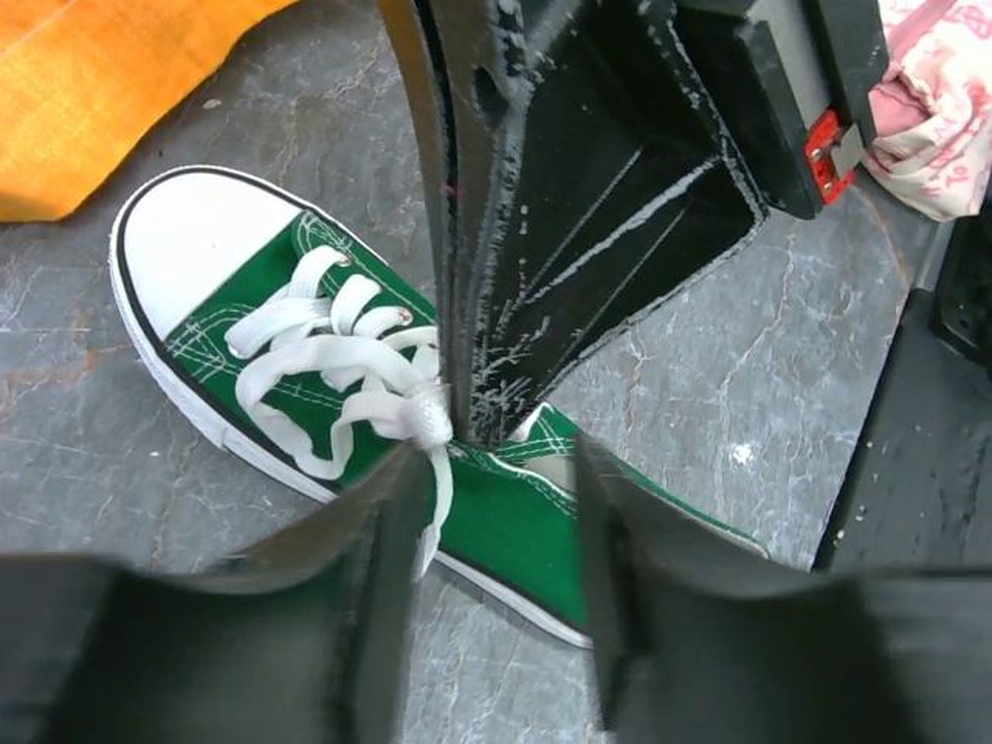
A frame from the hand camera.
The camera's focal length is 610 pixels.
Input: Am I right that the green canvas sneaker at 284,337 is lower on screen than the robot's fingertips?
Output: no
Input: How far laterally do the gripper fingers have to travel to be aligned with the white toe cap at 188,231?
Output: left: 111 millimeters
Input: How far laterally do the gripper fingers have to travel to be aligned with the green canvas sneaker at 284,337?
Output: left: 71 millimeters
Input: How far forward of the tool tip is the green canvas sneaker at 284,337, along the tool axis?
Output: 55 millimeters
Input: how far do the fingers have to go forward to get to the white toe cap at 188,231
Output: 96 millimeters
